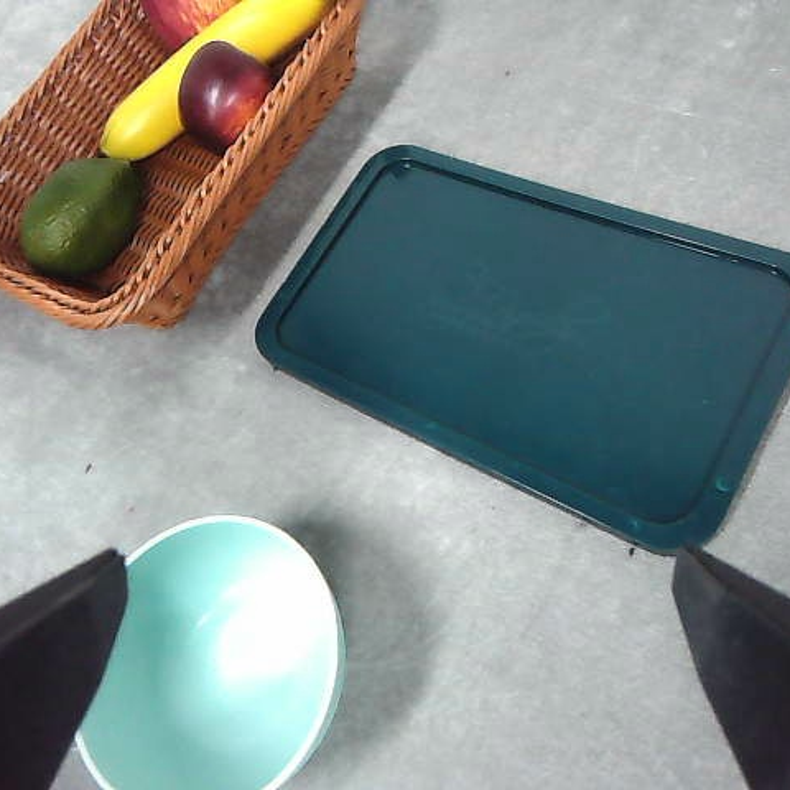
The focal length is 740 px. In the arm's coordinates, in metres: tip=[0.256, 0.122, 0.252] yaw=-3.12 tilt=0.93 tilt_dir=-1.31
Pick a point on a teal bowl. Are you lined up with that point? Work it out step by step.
Teal bowl: at (219, 687)
Spot straight below the gripper: (560, 726)
Error right in the image: about -0.160 m
Error up in the image: about 0.019 m
Image right, in the arm's axes = (cos(yaw), sin(yaw)) = (cos(-3.12), sin(-3.12)) = (-1.000, -0.022)
Image up, in the arm's axes = (-sin(yaw), cos(yaw)) = (0.022, -1.000)
Move = error right * image right + error up * image up = -0.160 * (-1.000, -0.022) + 0.019 * (0.022, -1.000) = (0.160, -0.015) m
Target = tip + move = (0.256, 0.122) + (0.160, -0.015) = (0.416, 0.107) m
Distance to move = sqrt(0.160^2 + (-0.015)^2) = 0.161 m
Lined up (within 0.02 m)? 0.161 >= 0.02, so no
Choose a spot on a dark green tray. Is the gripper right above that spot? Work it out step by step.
Dark green tray: at (590, 349)
Spot straight below the gripper: (560, 726)
Error right in the image: about 0.033 m
Error up in the image: about 0.173 m
Image right, in the arm's axes = (cos(yaw), sin(yaw)) = (cos(-3.12), sin(-3.12)) = (-1.000, -0.022)
Image up, in the arm's axes = (-sin(yaw), cos(yaw)) = (0.022, -1.000)
Move = error right * image right + error up * image up = 0.033 * (-1.000, -0.022) + 0.173 * (0.022, -1.000) = (-0.029, -0.174) m
Target = tip + move = (0.256, 0.122) + (-0.029, -0.174) = (0.227, -0.052) m
Distance to move = sqrt((-0.029)^2 + (-0.174)^2) = 0.176 m
Lined up (within 0.02 m)? 0.176 >= 0.02, so no
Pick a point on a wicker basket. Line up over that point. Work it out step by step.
Wicker basket: at (201, 196)
Spot straight below the gripper: (560, 726)
Error right in the image: about -0.162 m
Error up in the image: about 0.264 m
Image right, in the arm's axes = (cos(yaw), sin(yaw)) = (cos(-3.12), sin(-3.12)) = (-1.000, -0.022)
Image up, in the arm's axes = (-sin(yaw), cos(yaw)) = (0.022, -1.000)
Move = error right * image right + error up * image up = -0.162 * (-1.000, -0.022) + 0.264 * (0.022, -1.000) = (0.168, -0.260) m
Target = tip + move = (0.256, 0.122) + (0.168, -0.260) = (0.424, -0.138) m
Distance to move = sqrt(0.168^2 + (-0.260)^2) = 0.310 m
Already lined up (within 0.02 m)? 0.310 >= 0.02, so no
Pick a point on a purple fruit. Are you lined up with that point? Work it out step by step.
Purple fruit: at (227, 83)
Spot straight below the gripper: (560, 726)
Error right in the image: about -0.152 m
Error up in the image: about 0.343 m
Image right, in the arm's axes = (cos(yaw), sin(yaw)) = (cos(-3.12), sin(-3.12)) = (-1.000, -0.022)
Image up, in the arm's axes = (-sin(yaw), cos(yaw)) = (0.022, -1.000)
Move = error right * image right + error up * image up = -0.152 * (-1.000, -0.022) + 0.343 * (0.022, -1.000) = (0.160, -0.340) m
Target = tip + move = (0.256, 0.122) + (0.160, -0.340) = (0.416, -0.218) m
Distance to move = sqrt(0.160^2 + (-0.340)^2) = 0.376 m
Lined up (within 0.02 m)? 0.376 >= 0.02, so no
